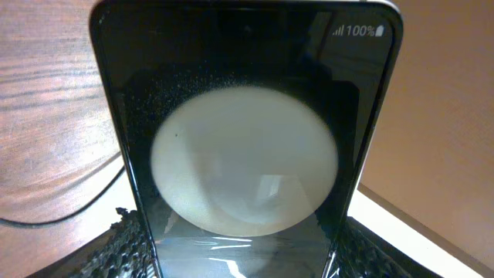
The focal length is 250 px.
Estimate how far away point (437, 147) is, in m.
0.715
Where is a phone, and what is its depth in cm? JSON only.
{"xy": [245, 81], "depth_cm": 6.6}
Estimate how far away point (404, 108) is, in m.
0.739
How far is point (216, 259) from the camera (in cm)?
9.6
